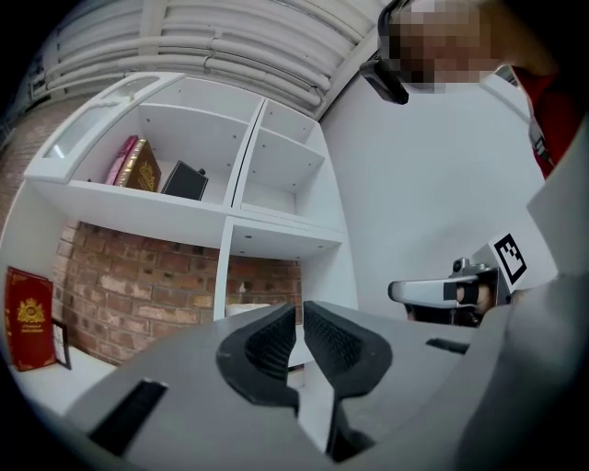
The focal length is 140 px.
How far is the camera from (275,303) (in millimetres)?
512

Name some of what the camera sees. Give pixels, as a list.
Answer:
- brick wall [121,295]

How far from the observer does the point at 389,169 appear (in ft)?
1.940

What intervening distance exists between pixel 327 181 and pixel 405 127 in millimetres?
593

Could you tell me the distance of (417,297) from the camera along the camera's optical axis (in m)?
0.119

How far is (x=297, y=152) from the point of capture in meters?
0.459

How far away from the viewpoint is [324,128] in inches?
46.86

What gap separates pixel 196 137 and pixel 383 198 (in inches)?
32.57

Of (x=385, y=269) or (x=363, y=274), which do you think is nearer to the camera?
(x=385, y=269)

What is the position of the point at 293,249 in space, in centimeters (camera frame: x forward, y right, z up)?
(38.8, -0.8, -4.2)

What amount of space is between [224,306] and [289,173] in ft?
1.731

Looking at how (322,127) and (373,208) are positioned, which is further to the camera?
(322,127)

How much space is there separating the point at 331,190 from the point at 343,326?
0.424 metres

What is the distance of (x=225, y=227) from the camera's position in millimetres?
226

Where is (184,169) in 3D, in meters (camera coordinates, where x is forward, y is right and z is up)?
(0.254, -0.258, 0.152)

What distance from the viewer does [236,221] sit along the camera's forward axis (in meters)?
0.240

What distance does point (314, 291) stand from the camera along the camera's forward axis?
1.395 ft

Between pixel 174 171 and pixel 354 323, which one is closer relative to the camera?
pixel 354 323
